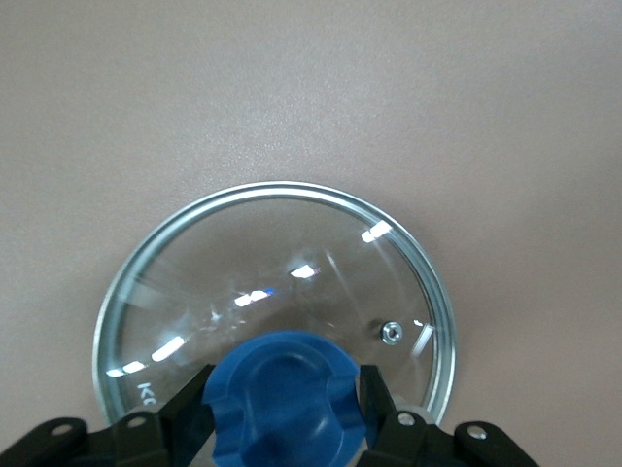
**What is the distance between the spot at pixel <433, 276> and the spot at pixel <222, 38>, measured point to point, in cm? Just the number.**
15

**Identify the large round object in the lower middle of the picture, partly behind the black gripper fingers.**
It is a clear glass lid with a blue knob.

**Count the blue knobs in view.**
Just one

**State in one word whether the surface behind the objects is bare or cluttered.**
Bare

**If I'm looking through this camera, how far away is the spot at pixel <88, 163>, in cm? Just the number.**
17

